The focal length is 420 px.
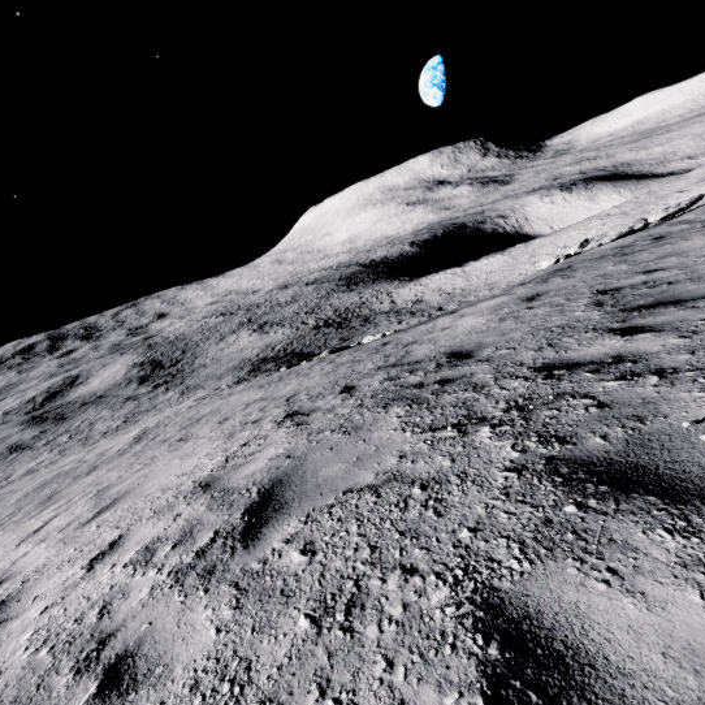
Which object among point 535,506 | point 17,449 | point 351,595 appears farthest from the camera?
point 17,449

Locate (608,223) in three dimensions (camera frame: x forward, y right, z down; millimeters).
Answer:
(42161, 25252, -12673)

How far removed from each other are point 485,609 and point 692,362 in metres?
2.67

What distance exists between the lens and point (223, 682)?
1725 millimetres

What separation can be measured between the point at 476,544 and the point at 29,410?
279 feet

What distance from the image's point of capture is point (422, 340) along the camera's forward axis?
9834 millimetres

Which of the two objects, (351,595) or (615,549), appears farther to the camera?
(351,595)

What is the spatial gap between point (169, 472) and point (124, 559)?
3.19 meters

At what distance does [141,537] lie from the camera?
3.94 meters

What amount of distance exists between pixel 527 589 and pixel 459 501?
782 mm

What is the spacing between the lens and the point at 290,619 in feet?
6.37

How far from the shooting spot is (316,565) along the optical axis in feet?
7.54

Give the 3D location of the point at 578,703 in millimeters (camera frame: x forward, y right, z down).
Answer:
(1164, 651, 1014)

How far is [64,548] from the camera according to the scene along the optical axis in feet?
16.0

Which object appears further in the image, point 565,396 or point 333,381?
point 333,381

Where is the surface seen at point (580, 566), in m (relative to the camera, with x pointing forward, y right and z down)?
(1.63, 0.91, 0.85)

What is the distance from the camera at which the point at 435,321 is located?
12943mm

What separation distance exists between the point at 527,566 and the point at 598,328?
4123 mm

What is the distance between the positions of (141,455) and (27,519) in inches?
95.4

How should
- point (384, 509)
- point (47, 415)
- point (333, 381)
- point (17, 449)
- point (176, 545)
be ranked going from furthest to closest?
point (47, 415)
point (17, 449)
point (333, 381)
point (176, 545)
point (384, 509)

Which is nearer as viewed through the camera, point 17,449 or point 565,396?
point 565,396

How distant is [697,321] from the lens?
13.1ft

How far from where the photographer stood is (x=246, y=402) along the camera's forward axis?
11300mm
